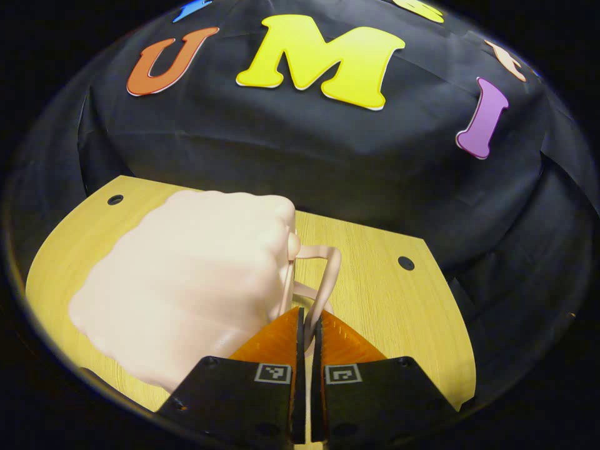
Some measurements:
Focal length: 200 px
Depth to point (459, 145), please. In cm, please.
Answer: 34.7
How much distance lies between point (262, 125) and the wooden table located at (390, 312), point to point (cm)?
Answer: 53.1
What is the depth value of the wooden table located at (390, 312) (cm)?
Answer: 33.4
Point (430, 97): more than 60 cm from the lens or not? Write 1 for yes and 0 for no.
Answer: 0
